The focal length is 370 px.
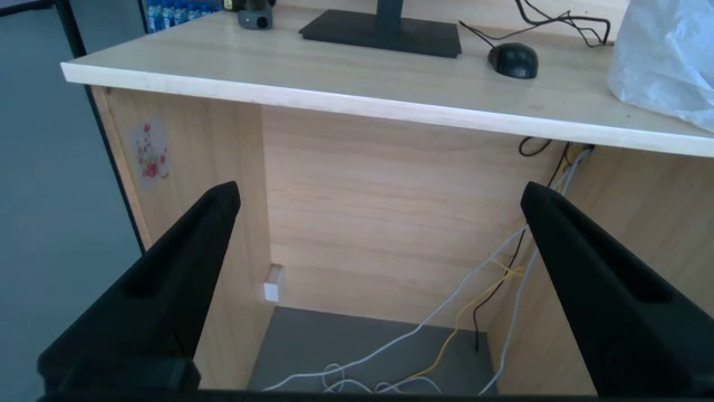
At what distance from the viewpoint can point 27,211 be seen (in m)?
1.486

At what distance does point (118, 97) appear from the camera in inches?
15.84

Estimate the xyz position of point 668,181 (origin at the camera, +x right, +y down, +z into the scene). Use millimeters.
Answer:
(501, -48, 578)

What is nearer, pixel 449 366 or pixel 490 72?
pixel 490 72

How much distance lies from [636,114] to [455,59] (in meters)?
0.212

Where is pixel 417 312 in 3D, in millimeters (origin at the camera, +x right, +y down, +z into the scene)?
(207, 336, 1216)

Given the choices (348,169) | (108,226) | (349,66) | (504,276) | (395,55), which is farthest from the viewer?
(108,226)

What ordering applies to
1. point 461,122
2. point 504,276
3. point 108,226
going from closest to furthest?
point 461,122, point 504,276, point 108,226

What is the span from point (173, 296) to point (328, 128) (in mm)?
793

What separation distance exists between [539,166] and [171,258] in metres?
0.921

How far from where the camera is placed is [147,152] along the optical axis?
0.472 m

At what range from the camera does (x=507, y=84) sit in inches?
16.25

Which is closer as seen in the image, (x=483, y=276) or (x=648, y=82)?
(x=648, y=82)

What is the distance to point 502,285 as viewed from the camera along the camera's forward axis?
3.531 ft

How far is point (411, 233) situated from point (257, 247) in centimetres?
42.0

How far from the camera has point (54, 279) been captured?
51.36 inches

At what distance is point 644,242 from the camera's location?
617mm

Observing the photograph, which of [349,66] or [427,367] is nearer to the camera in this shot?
[349,66]

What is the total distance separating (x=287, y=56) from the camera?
1.378 ft

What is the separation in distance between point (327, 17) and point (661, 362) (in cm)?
59.9

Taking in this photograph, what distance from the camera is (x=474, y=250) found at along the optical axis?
103.1 centimetres

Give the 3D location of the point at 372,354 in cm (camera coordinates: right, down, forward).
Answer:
(5.2, 45.2, 115.2)

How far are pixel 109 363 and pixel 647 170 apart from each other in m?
0.787
